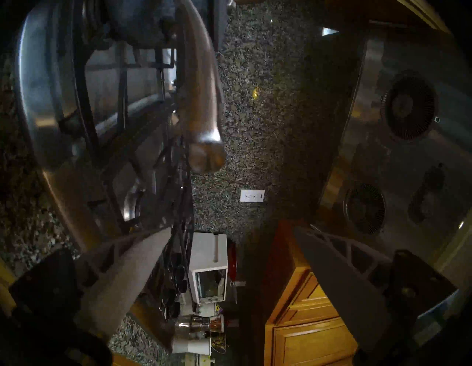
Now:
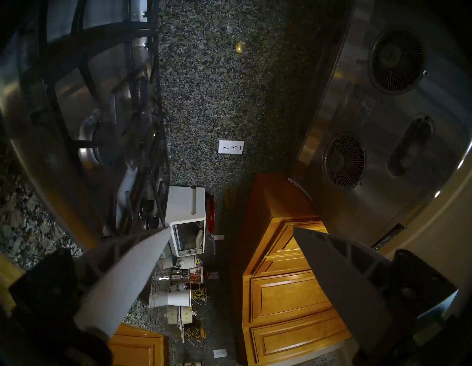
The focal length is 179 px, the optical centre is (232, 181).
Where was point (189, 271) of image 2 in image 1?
[209, 319]
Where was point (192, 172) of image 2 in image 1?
[215, 219]
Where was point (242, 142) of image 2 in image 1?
[263, 191]
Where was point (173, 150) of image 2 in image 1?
[198, 199]
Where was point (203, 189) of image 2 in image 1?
[225, 235]
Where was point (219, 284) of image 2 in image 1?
[240, 333]
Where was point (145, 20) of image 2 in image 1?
[174, 88]
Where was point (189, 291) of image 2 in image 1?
[209, 339]
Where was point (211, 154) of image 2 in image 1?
[233, 203]
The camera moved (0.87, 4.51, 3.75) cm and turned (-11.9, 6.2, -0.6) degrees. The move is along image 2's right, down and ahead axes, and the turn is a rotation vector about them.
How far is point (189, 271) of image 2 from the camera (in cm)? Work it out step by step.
Same point in image 1: (209, 319)
Lens distortion: too large to triangulate
Depth: about 101.8 cm
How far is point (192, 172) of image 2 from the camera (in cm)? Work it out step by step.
Same point in image 1: (215, 219)
Lens distortion: small
Corrected for the turn = (215, 219) rotated by (11.9, -6.2, 0.6) degrees = (196, 181)
Parallax in y = 181 - 172 = 9 px, too small to triangulate
Depth: about 86.6 cm
